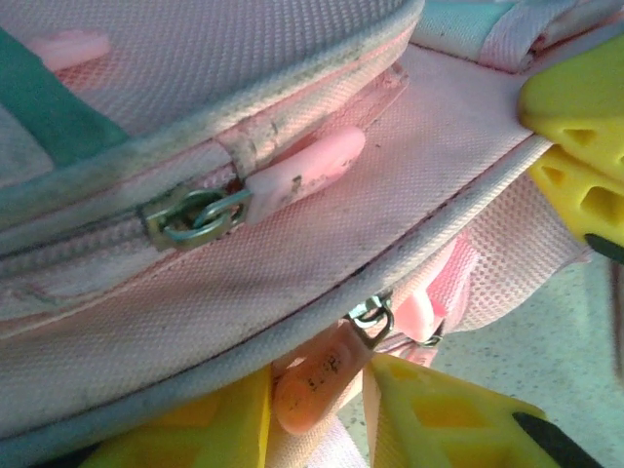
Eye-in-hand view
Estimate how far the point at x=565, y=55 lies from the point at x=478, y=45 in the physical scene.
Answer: About 25 mm
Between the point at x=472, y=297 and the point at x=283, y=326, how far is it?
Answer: About 86 mm
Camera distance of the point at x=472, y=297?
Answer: About 128 mm
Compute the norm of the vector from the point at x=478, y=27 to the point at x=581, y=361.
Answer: About 278 mm
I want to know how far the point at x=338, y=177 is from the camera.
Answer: About 82 mm
